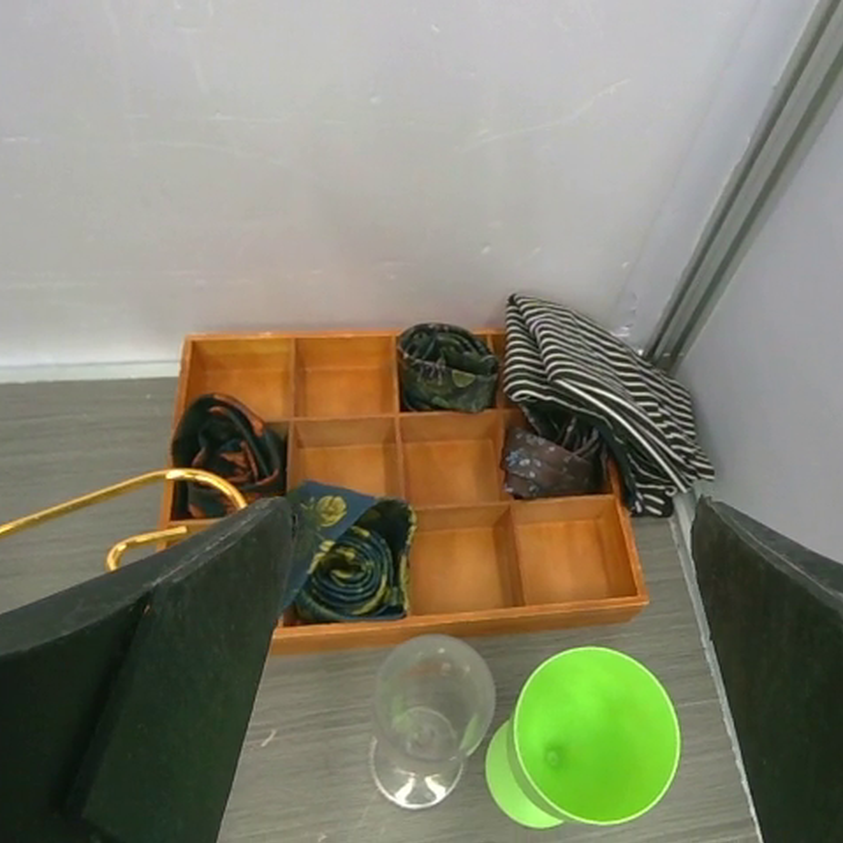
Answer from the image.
I need the image direction: is the wooden tray near (502,564) up or down from the striped cloth near (565,365) in this shot? down
gripper close to the striped cloth near (565,365): should it move right or left to back off? left
